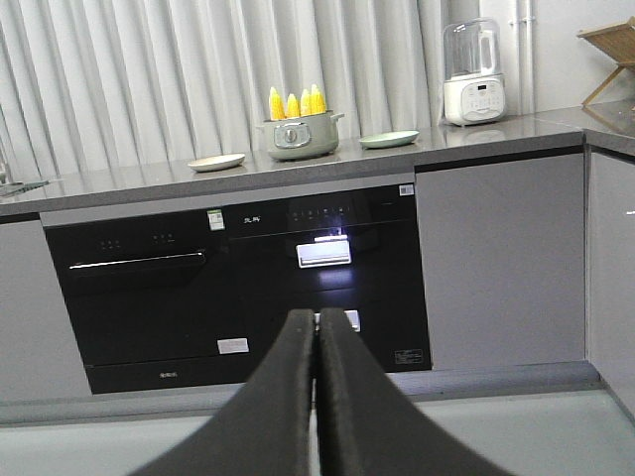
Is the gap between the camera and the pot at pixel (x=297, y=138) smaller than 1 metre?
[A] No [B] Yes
[A] No
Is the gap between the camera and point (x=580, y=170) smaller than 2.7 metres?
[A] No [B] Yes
[B] Yes
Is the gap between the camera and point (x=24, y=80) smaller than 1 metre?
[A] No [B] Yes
[A] No
